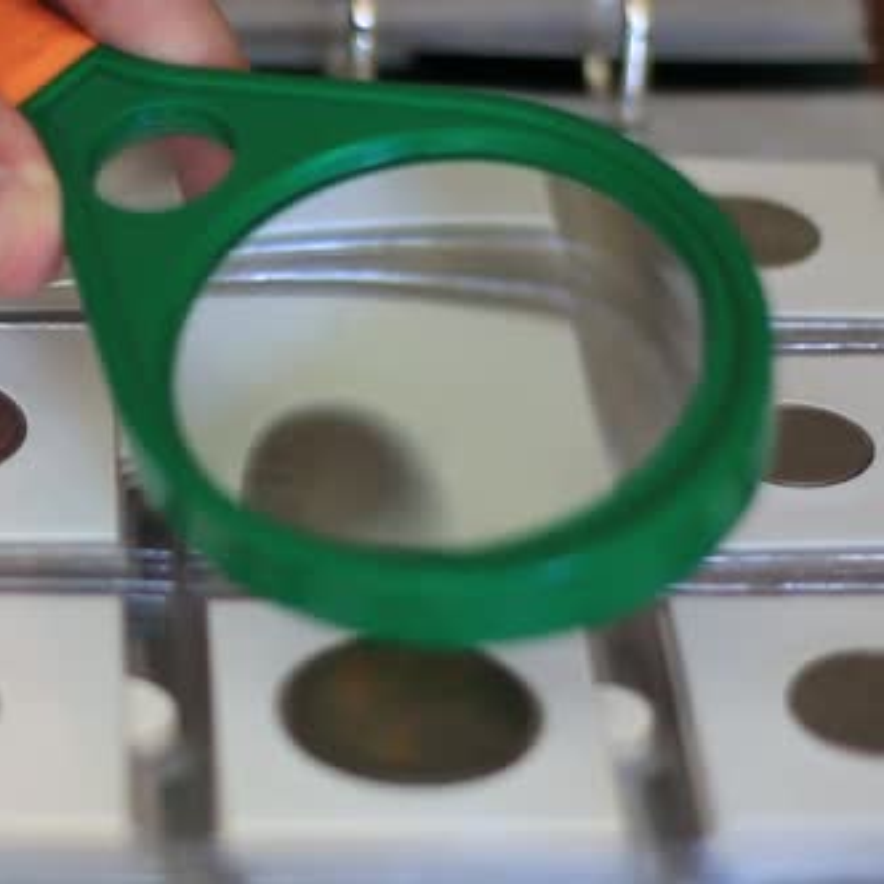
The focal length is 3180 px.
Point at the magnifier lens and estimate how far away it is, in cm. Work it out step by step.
Pixel: (438, 355)
Edges: (177, 398), (698, 318)
Apparent size = √((698 − 177)² + (398 − 318)²) = 527 px
Physical size ≈ 6.8 cm
Depth = focal length × physical size ÷ apparent size = 3180 × 6.8 ÷ 527 = 41.0 cm
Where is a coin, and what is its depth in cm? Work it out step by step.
Pixel: (408, 714)
Edges: (283, 704), (539, 725)
Apparent size = √((539 − 283)² + (725 − 704)²) = 257 px
Physical size ≈ 3.2 cm
Depth = focal length × physical size ÷ apparent size = 3180 × 3.2 ÷ 257 = 39.6 cm
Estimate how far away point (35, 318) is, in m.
0.455
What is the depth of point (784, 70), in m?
0.521
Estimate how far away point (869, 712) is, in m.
0.408
